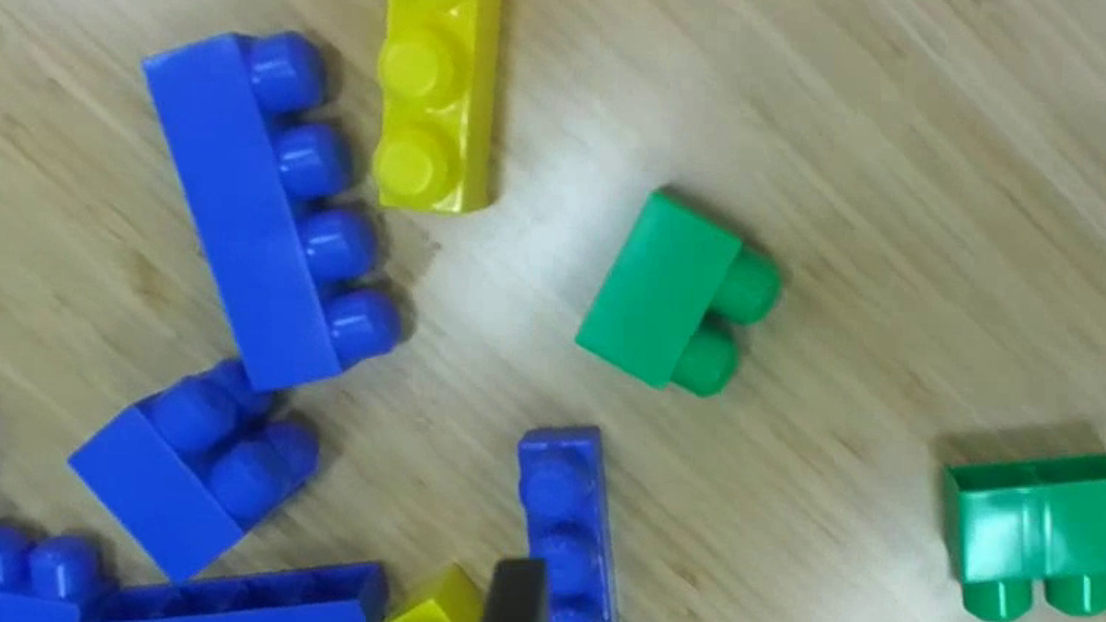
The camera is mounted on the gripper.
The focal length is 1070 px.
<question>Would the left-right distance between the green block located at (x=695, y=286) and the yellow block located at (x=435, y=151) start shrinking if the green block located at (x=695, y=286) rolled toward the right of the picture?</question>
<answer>No</answer>
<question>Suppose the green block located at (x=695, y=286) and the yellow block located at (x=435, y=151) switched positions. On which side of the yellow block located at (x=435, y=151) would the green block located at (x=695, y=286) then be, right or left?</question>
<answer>Left</answer>
